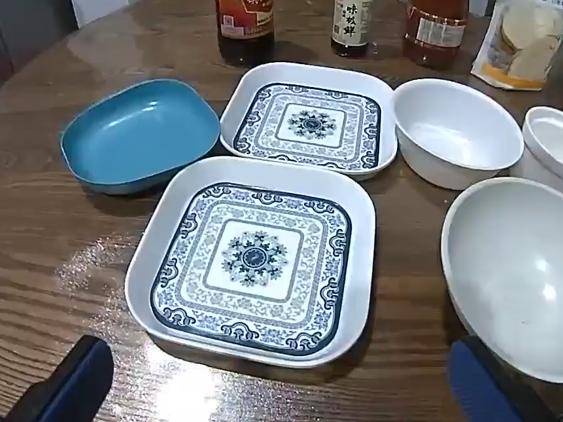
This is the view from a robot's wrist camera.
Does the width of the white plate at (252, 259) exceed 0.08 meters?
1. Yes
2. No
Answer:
1. Yes
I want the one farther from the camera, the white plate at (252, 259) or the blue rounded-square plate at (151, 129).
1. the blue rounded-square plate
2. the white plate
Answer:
1. the blue rounded-square plate
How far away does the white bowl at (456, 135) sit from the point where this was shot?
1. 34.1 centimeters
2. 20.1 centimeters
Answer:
1. 34.1 centimeters
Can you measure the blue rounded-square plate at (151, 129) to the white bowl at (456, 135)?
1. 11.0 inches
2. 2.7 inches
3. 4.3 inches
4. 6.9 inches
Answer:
1. 11.0 inches
